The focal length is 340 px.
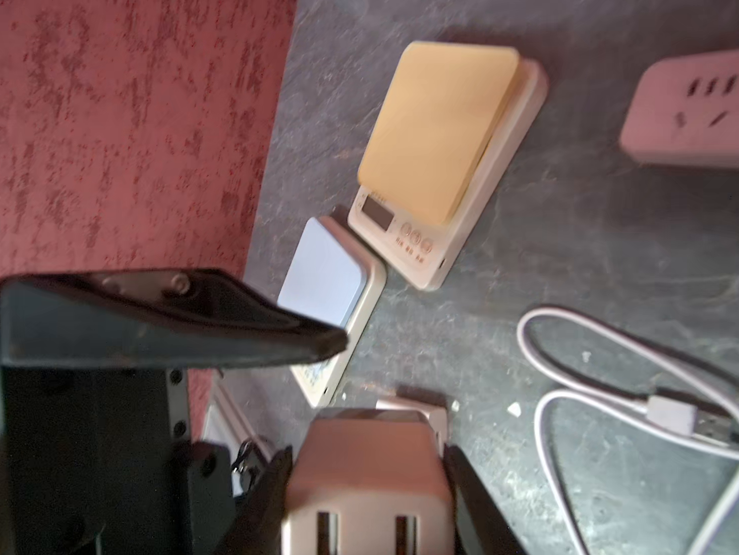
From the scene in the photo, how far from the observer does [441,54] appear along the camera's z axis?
11.09 inches

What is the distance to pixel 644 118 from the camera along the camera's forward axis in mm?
186

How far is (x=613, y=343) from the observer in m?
0.21

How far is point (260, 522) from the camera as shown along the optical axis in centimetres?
6.8

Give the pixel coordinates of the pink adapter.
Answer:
[365,511]

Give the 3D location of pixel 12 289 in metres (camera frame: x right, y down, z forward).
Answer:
(-0.089, 0.003, 0.081)

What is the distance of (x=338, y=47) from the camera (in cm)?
46.3

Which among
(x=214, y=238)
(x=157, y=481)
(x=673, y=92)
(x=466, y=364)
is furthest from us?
(x=214, y=238)

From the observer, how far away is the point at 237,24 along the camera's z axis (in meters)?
0.56

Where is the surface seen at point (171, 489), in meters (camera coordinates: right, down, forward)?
(-0.074, 0.074, 0.124)

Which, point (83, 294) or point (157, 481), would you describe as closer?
point (83, 294)

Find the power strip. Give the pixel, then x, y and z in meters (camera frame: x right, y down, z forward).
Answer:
[738,102], at (0.168, -0.074, 0.161)

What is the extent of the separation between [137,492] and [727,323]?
26.9 centimetres

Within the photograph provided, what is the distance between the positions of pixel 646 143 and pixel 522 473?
0.663ft

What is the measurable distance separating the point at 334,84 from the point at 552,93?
0.30 meters

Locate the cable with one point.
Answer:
[665, 410]

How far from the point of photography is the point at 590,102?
0.754 ft

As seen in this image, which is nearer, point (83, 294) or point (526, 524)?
point (83, 294)

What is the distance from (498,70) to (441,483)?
253 mm

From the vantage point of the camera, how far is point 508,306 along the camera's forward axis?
0.840 ft
